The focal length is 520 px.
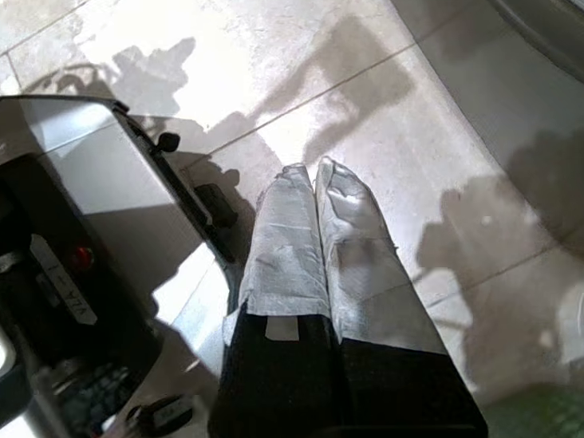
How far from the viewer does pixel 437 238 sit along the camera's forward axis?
708 millimetres

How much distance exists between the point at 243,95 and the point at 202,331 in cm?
39.5

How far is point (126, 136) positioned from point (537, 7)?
1.302 feet

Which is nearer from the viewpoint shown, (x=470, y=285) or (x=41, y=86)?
(x=470, y=285)

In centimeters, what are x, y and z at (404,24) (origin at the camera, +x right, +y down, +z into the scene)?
(15.4, -26.9, 70.6)

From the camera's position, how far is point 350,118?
0.74 m

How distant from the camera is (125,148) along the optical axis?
1.740 ft

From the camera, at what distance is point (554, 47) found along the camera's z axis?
39.8 cm

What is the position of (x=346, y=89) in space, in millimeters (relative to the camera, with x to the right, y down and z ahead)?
(78, -187, 742)

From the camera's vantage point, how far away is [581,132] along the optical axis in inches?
17.17

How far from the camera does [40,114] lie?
546mm

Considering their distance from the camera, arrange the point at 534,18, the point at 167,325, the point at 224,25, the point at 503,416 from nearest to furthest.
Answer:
the point at 534,18 → the point at 167,325 → the point at 503,416 → the point at 224,25

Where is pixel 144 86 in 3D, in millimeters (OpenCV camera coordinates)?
(-233, -210, 797)

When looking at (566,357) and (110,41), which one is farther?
(110,41)

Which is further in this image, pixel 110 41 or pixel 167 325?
pixel 110 41

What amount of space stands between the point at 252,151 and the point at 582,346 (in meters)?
0.51

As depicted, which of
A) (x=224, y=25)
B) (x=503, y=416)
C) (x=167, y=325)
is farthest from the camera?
(x=224, y=25)

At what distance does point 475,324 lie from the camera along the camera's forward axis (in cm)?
69.3

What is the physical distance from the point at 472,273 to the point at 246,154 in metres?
0.36

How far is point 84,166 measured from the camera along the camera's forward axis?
1.753ft

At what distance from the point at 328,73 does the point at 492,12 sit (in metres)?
0.32

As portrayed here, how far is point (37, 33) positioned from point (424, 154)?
0.66 m

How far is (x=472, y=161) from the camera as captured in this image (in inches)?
27.79
